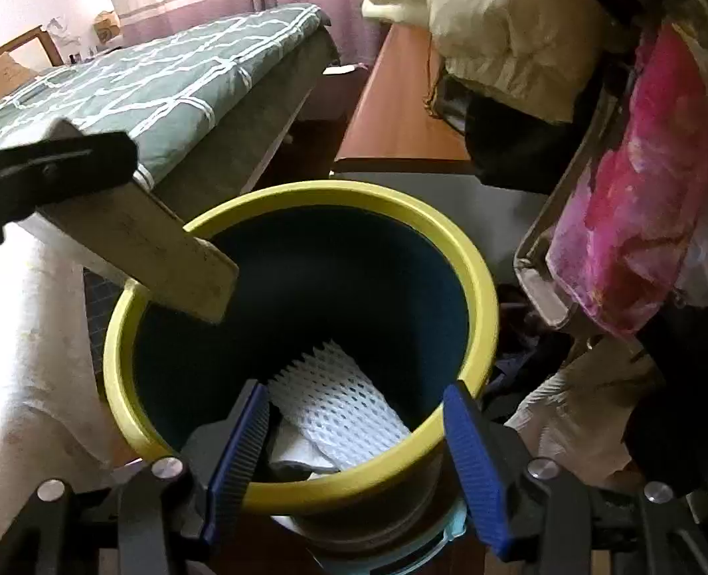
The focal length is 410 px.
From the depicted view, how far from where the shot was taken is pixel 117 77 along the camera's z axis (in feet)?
4.528

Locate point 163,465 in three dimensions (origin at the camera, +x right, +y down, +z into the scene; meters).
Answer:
(-0.041, 0.038, 0.074)

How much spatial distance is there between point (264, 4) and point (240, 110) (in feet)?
6.266

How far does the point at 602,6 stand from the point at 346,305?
0.291 meters

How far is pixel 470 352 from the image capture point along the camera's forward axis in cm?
19.2

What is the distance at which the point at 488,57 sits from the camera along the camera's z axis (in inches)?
7.45

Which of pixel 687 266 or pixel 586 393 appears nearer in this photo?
pixel 687 266

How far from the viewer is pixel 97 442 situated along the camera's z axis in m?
0.209

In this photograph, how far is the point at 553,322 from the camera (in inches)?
9.37

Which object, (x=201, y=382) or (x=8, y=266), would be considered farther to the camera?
(x=201, y=382)

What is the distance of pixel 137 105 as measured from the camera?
95.3cm

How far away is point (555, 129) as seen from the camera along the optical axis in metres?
0.290

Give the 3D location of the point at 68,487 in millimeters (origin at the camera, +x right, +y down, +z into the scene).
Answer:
(-60, 42, 62)

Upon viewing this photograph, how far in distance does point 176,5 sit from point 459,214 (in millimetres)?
3059

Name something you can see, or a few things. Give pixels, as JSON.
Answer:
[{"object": "box", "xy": [159, 246]}]

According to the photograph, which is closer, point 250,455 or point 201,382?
point 250,455

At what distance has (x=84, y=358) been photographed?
24.6cm

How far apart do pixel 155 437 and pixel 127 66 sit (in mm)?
2002
